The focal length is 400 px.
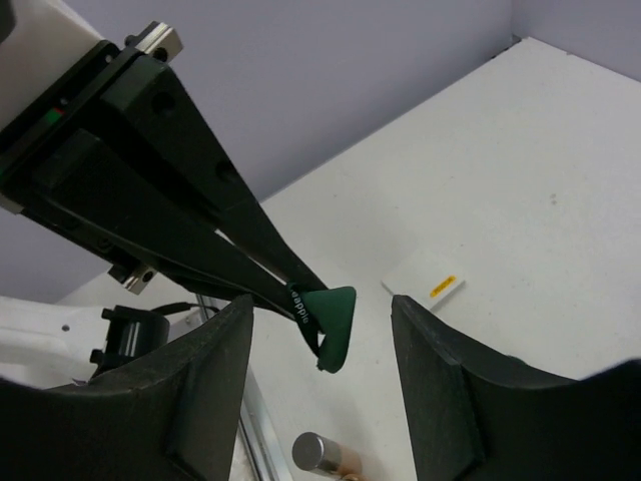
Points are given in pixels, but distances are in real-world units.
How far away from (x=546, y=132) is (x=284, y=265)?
1.851 feet

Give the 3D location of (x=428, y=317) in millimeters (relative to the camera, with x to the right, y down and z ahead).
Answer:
(30, 22, 115)

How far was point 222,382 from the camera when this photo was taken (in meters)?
0.105

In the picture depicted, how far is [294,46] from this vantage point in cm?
59.0

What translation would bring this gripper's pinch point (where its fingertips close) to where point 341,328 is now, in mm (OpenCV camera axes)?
(8, 9, 2)

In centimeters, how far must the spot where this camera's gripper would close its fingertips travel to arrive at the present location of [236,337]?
3.8

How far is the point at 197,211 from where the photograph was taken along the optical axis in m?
0.157

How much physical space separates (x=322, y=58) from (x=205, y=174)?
0.549m

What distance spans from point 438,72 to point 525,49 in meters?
0.152

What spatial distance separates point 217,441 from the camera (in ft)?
0.327

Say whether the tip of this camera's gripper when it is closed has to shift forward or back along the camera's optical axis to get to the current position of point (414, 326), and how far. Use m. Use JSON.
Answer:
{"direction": "back", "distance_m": 0.040}

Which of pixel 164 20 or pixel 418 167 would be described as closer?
pixel 164 20

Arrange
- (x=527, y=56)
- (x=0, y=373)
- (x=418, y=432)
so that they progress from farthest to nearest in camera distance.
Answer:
(x=527, y=56) → (x=0, y=373) → (x=418, y=432)

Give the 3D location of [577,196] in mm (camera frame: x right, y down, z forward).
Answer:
(326, -60, 505)

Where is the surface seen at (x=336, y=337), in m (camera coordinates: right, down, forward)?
(0.004, 0.036, 0.152)

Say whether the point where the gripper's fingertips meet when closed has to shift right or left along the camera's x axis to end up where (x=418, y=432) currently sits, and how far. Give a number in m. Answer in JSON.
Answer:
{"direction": "right", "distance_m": 0.027}

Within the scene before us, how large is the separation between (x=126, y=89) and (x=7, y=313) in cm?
34.1

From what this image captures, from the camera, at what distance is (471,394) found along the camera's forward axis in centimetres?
6.6

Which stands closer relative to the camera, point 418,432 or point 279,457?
point 418,432

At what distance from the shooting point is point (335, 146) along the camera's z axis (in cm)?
74.1

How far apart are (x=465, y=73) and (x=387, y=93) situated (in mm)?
176

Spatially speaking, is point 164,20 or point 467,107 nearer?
point 164,20

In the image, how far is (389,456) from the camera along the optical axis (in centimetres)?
40.9

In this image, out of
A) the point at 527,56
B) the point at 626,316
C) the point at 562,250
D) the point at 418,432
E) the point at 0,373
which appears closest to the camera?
the point at 418,432

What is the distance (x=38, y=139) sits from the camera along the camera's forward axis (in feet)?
0.389

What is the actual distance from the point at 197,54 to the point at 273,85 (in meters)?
0.122

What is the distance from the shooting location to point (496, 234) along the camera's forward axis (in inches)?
20.19
